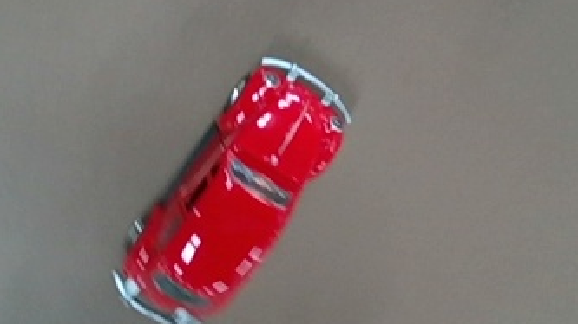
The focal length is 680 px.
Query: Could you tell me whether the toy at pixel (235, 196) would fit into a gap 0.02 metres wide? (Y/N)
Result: N
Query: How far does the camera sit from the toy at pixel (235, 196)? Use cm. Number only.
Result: 24.1
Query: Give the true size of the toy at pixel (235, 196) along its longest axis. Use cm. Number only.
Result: 11.8
